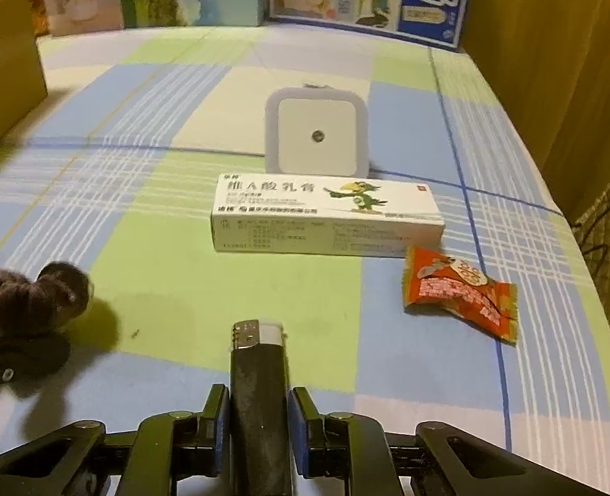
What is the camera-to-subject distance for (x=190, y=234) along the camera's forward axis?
241 mm

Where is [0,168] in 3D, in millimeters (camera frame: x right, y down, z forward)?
(-250, -74, 285)

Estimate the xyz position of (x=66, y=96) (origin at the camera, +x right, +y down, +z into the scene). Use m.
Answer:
(-0.243, -0.167, 0.376)

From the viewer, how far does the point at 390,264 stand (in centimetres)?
23.7

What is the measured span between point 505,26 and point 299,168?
0.585 metres

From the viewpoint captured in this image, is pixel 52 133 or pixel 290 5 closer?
pixel 52 133

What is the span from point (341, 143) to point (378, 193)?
0.046 metres

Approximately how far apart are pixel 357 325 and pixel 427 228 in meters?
0.069

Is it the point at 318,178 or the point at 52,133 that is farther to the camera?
the point at 52,133

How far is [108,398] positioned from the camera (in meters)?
0.162

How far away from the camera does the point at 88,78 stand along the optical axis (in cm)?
40.9

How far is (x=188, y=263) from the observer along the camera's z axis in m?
0.225

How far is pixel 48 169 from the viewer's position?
0.931 feet

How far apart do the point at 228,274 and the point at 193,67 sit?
304 mm

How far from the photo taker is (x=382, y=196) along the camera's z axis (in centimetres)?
23.9

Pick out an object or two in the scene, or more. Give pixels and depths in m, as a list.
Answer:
- black lighter [259, 413]: 0.133 m

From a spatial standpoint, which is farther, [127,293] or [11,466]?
[127,293]

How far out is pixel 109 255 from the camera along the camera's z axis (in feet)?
0.734
